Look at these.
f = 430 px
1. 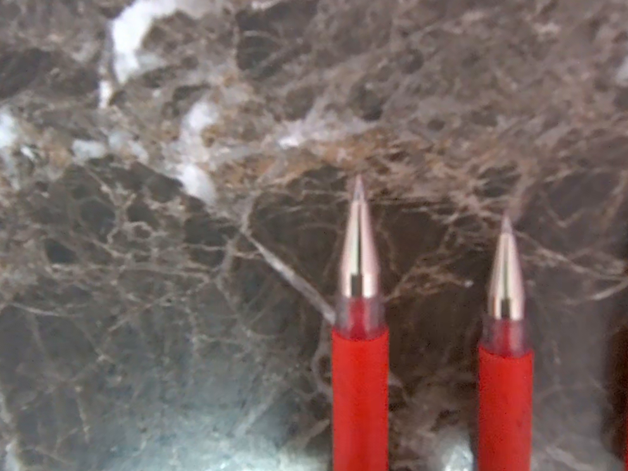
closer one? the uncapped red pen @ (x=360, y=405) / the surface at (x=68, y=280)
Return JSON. {"result": "uncapped red pen @ (x=360, y=405)"}
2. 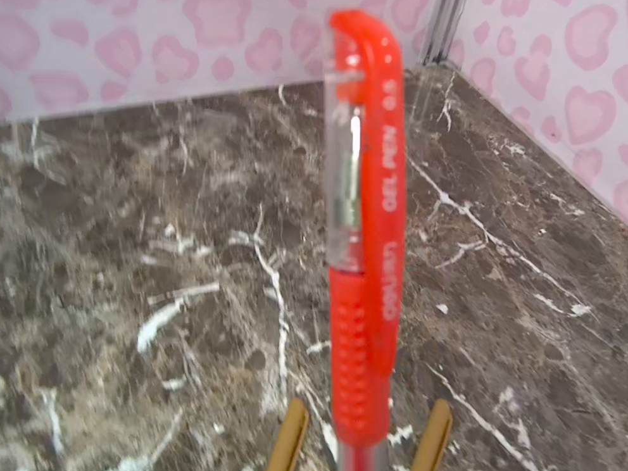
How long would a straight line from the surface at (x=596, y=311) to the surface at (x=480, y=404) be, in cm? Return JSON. {"result_cm": 17.0}
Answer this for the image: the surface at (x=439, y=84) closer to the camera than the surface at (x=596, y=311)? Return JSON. {"result": false}
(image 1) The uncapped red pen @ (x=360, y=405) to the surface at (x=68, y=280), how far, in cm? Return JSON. {"result_cm": 7.1}
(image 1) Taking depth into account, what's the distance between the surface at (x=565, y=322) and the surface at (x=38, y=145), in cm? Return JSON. {"result_cm": 11.8}
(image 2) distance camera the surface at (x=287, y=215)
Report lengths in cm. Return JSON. {"result_cm": 43.9}
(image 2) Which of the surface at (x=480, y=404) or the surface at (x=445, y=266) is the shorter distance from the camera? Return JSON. {"result": "surface at (x=480, y=404)"}
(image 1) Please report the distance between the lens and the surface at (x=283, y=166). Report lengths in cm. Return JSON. {"result_cm": 9.0}
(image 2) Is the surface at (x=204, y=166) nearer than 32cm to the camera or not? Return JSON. {"result": false}
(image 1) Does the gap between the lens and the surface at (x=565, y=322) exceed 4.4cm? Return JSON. {"result": true}
